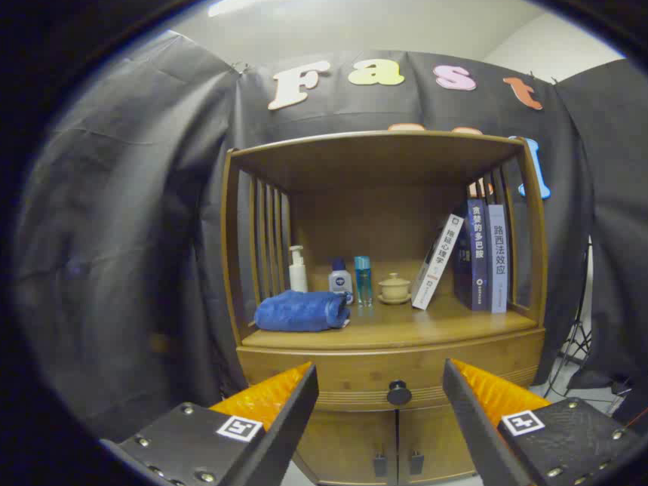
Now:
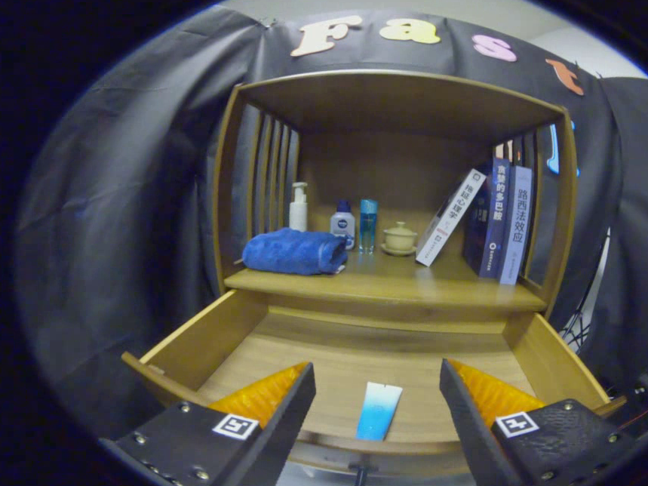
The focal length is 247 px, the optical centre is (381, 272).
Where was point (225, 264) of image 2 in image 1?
[241, 327]
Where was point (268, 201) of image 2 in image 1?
[269, 266]
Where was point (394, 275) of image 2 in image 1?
[395, 321]
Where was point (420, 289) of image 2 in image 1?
[420, 330]
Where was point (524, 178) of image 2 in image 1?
[497, 215]
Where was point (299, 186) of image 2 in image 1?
[295, 250]
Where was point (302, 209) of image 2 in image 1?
[301, 271]
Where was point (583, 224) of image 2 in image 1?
[563, 240]
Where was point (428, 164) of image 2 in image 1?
[410, 213]
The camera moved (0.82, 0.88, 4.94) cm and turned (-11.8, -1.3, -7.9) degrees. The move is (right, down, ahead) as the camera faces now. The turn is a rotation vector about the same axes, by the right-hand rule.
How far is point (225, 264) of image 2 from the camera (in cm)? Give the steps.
Match in image 1: (241, 327)
Lens distortion: too large to triangulate
Estimated depth: about 34.5 cm
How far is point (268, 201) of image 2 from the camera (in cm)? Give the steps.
Match in image 1: (269, 266)
Lens distortion: too large to triangulate
Estimated depth: about 46.6 cm
